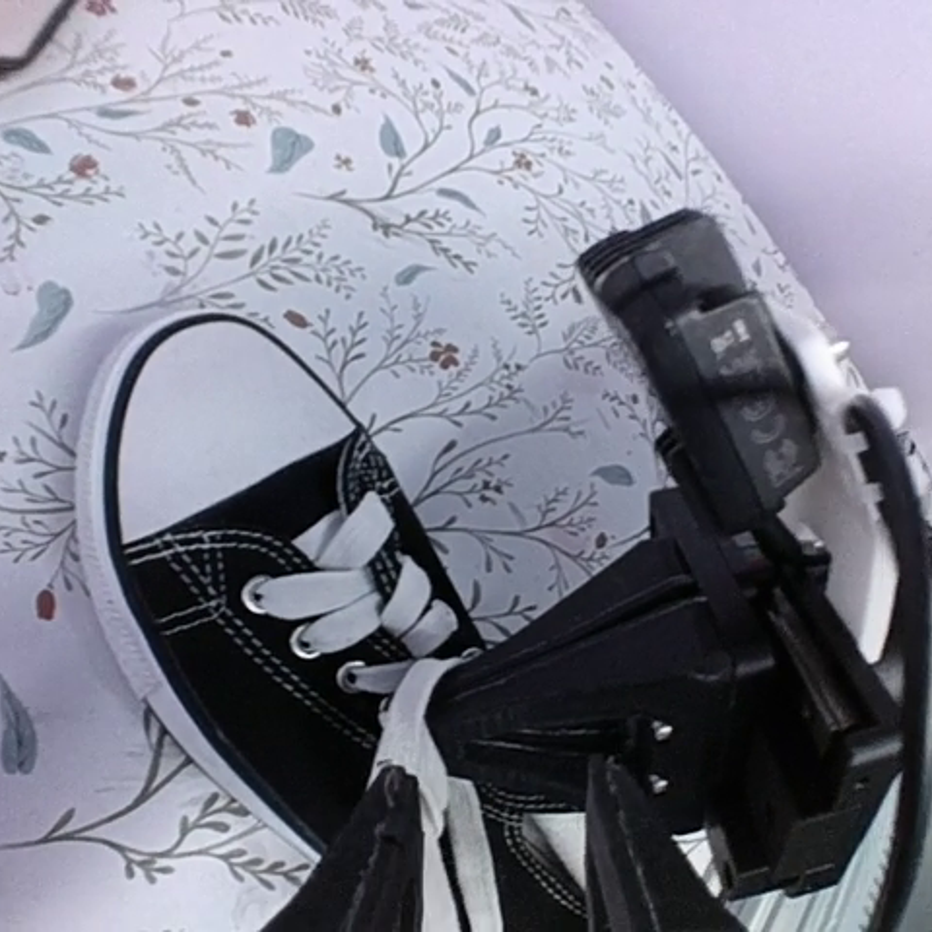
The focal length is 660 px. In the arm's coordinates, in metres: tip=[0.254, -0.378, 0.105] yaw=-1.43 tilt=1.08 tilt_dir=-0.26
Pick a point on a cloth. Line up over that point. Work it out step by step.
Cloth: at (276, 175)
Spot straight below the gripper: (327, 782)
Offset right in the picture ≈ -0.045 m
Offset up in the picture ≈ 0.217 m
Picture right, in the arm's axes = (cos(yaw), sin(yaw)) = (cos(-1.43), sin(-1.43)) = (0.140, -0.990)
Picture up, in the arm's axes = (-sin(yaw), cos(yaw)) = (0.990, 0.140)
Move = offset right · picture right + offset up · picture up = -0.045 · (0.140, -0.990) + 0.217 · (0.990, 0.140) = (0.209, 0.075) m
Goal = tip + move = (0.254, -0.378) + (0.209, 0.075) = (0.463, -0.303) m
Distance to move = √(0.209² + 0.075²) = 0.222 m
Lined up before moving (within 0.02 m)? 0.222 ≥ 0.02, so no
